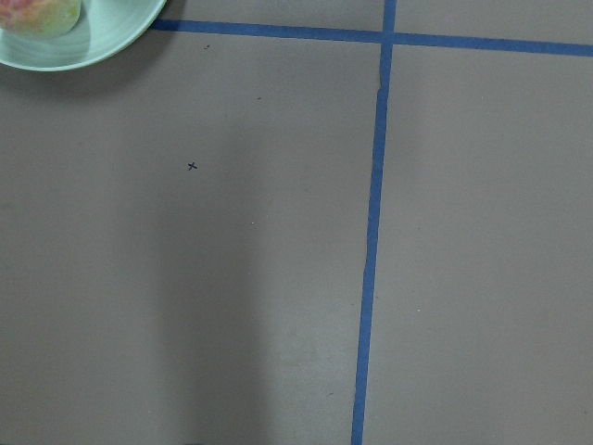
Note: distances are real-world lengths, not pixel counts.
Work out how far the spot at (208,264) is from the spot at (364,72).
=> 221 millimeters
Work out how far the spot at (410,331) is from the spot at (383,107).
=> 202 millimeters
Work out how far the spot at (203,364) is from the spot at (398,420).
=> 185 millimeters
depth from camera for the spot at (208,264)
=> 388 millimeters
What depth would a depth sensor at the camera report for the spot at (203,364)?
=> 392 millimeters
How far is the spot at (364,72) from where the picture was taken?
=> 379 millimeters
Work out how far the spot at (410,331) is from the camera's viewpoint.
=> 386 millimeters
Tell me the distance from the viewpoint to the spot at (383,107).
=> 380 millimeters
